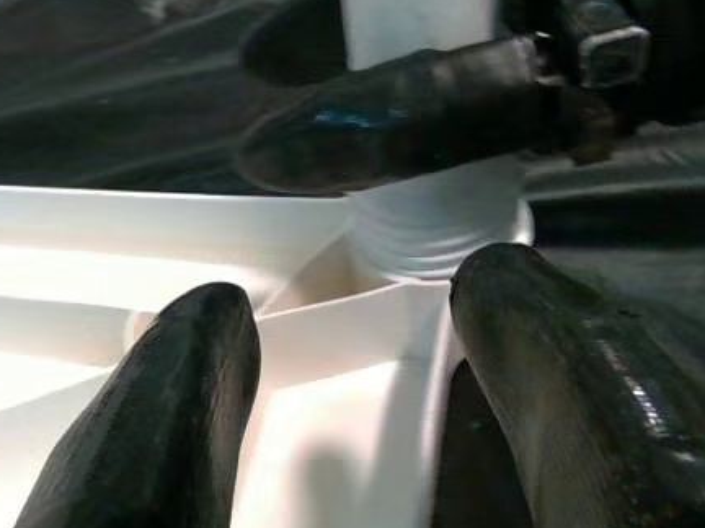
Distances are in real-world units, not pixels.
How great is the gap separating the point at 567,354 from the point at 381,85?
8.1 cm

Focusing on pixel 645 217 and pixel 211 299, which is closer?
pixel 211 299

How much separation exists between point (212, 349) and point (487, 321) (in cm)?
3.6

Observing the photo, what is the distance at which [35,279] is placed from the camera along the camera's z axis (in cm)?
22.2

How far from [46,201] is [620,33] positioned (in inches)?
7.19

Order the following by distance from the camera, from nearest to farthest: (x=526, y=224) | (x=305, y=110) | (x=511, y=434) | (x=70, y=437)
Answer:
(x=70, y=437) < (x=511, y=434) < (x=305, y=110) < (x=526, y=224)

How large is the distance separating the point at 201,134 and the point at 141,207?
0.275 feet

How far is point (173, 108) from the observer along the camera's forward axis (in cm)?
30.3

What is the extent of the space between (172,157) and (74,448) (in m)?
0.23

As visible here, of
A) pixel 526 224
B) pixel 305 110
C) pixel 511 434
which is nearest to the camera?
pixel 511 434

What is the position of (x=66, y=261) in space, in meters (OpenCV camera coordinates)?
(-0.100, -0.001, 0.227)

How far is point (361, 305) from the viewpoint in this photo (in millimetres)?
174

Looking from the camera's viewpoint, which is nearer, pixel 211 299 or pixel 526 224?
pixel 211 299

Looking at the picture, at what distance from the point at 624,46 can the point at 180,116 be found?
21.4cm

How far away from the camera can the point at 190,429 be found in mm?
67

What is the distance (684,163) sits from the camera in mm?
246

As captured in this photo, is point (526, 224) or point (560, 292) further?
point (526, 224)

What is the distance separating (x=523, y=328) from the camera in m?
0.08

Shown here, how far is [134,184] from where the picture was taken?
267 millimetres

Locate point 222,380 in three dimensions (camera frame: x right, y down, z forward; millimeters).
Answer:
(-15, 14, 79)

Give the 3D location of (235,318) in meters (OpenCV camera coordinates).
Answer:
(-0.016, 0.007, 0.090)

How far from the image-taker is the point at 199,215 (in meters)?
0.21

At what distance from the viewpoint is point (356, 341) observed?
0.18 meters
